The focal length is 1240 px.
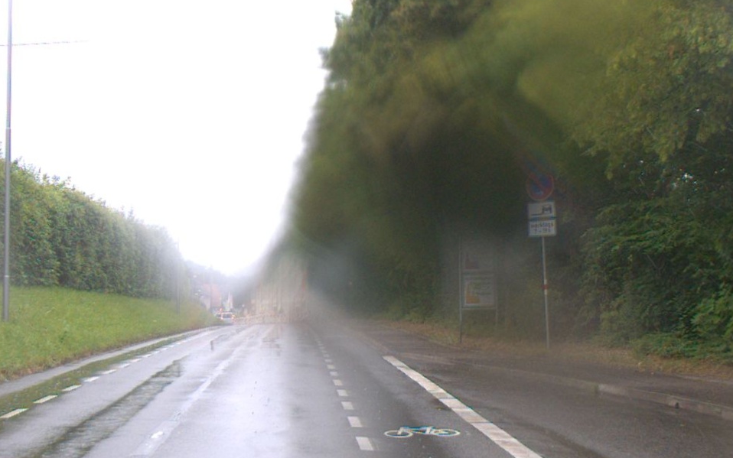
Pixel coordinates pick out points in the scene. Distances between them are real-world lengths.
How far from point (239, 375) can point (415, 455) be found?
32.7 feet

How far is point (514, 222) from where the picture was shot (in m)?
27.2

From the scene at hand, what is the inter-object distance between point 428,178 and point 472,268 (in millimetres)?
4199

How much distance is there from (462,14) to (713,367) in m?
9.54

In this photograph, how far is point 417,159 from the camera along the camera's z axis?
1163 inches

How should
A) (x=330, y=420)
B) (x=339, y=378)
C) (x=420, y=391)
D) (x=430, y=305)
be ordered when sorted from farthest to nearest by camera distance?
(x=430, y=305) > (x=339, y=378) > (x=420, y=391) > (x=330, y=420)

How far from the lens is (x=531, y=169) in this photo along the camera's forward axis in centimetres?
2551

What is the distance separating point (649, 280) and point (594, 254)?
6.77 feet

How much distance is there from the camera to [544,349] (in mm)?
24916

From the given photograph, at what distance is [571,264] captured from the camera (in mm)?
26014

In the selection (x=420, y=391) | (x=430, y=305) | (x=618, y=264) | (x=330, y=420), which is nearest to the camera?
(x=330, y=420)

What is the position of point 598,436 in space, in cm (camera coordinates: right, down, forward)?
(233, 199, 1249)

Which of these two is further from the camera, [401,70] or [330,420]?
[401,70]

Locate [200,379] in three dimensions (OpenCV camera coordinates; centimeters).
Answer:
(-266, 230, 1959)

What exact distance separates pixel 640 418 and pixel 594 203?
10.9 metres

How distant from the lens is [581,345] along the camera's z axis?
81.1ft

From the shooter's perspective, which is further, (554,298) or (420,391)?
(554,298)

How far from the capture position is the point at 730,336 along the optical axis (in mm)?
19698

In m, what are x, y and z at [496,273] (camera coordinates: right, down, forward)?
(3.04, 1.00, 29.19)

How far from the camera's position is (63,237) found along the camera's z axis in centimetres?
4221

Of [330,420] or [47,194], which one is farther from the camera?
[47,194]

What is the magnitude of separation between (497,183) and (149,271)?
43733 mm

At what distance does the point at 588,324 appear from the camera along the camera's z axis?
2624 cm
